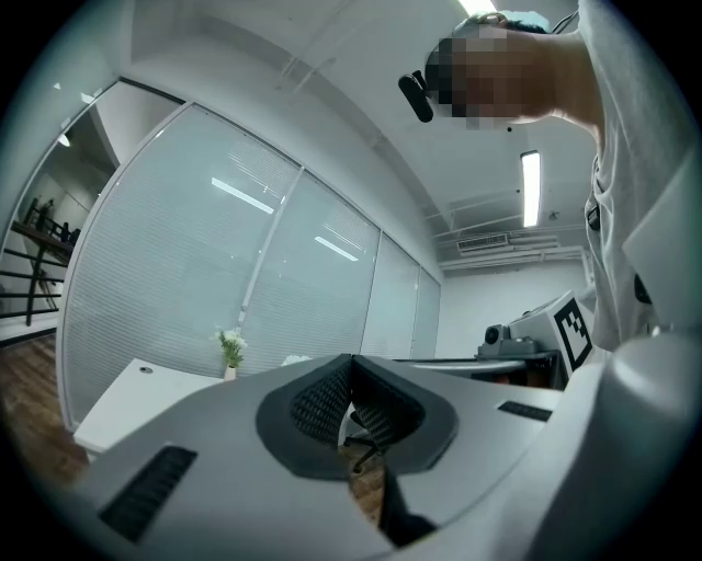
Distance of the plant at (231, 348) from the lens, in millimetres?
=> 668 mm
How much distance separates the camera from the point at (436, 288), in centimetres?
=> 306.2 cm
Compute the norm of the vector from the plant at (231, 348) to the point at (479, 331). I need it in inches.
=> 141.1 in
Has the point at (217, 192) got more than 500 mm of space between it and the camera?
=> Yes
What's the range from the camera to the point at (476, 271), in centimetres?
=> 304.5 cm
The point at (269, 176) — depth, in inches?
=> 40.6 in
